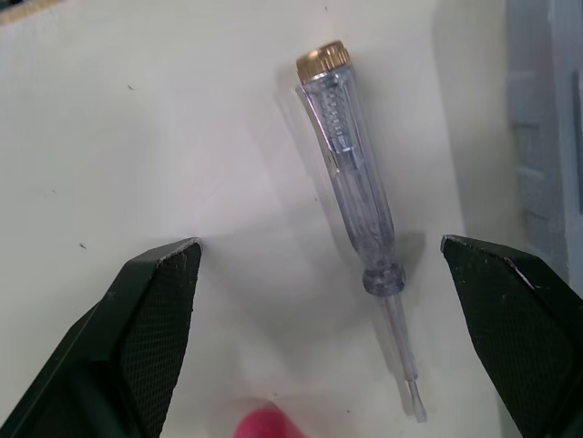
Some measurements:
[INFO] depth at the gold cap located at (x=323, y=61): 8.0 centimetres
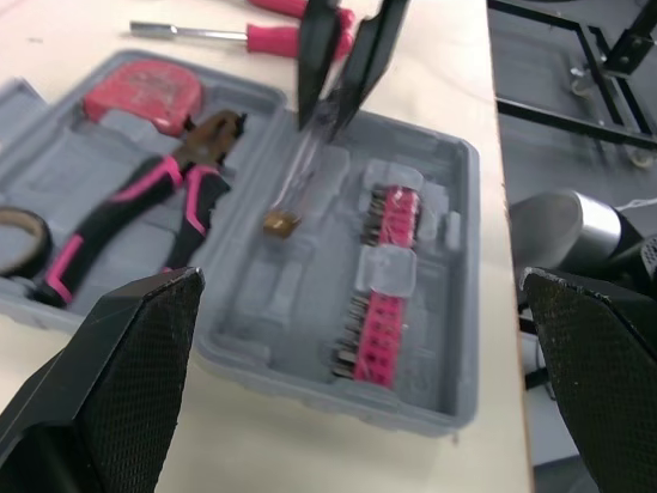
[INFO] depth at the pink-handled driver located at (x=267, y=41): 36.5 centimetres
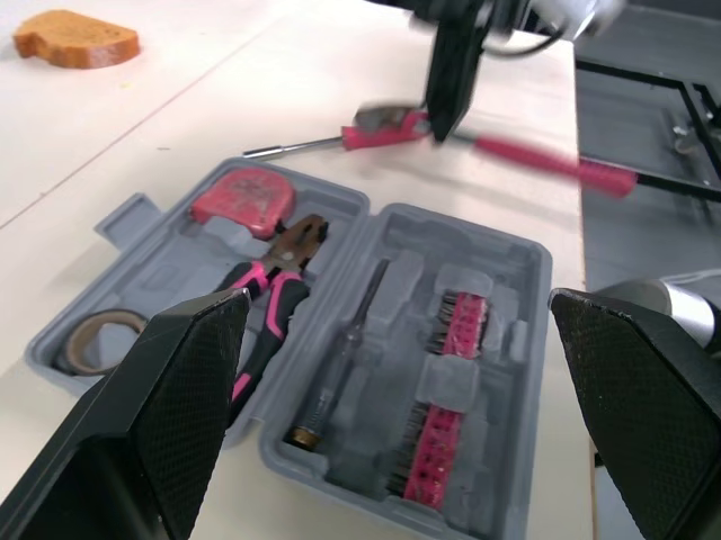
[INFO] depth at the spot at pixel (x=331, y=255): 28.0 centimetres
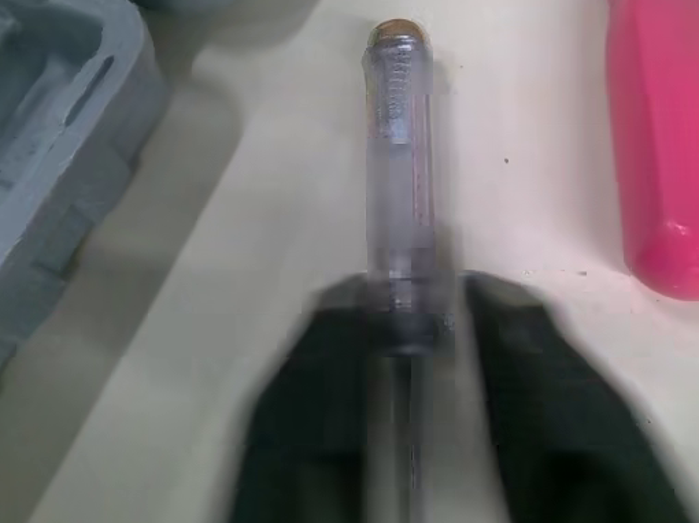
[INFO] depth at the spot at pixel (x=52, y=351): 10.2 centimetres
